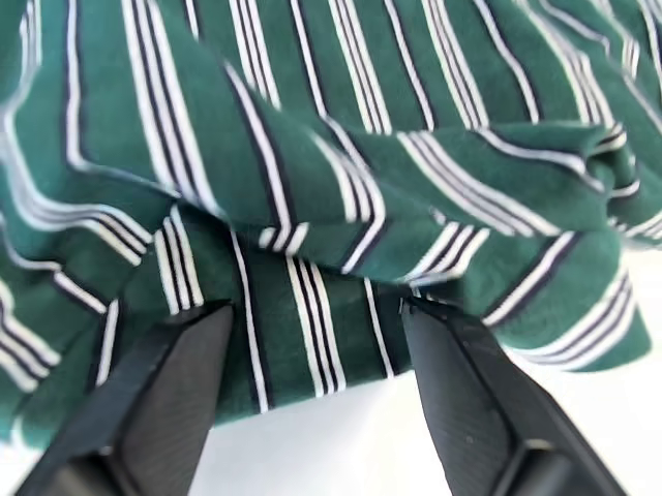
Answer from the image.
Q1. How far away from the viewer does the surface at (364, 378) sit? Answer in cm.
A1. 9.9 centimeters

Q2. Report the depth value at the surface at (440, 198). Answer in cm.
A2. 9.3 centimeters

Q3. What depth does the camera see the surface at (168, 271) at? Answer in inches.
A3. 3.6 inches

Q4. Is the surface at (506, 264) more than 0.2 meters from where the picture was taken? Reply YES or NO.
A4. NO

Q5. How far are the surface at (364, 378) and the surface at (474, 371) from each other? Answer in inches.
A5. 1.8 inches

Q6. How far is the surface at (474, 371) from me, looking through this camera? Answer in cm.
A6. 6.0 centimeters

